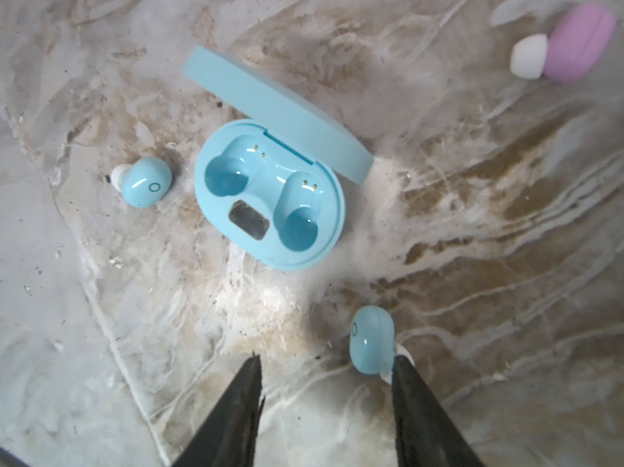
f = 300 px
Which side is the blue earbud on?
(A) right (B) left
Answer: B
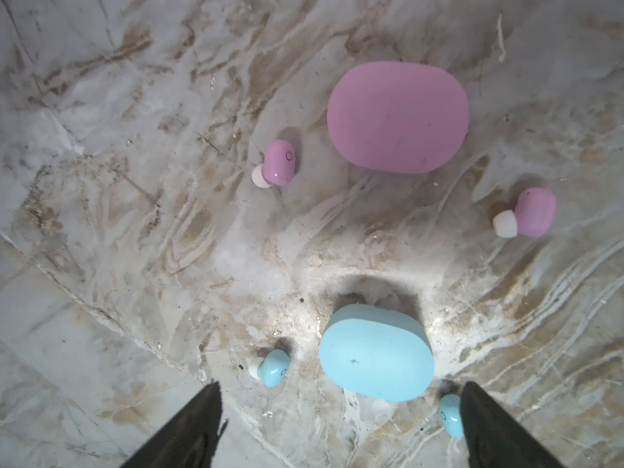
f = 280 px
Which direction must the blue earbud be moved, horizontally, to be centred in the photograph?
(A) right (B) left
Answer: B
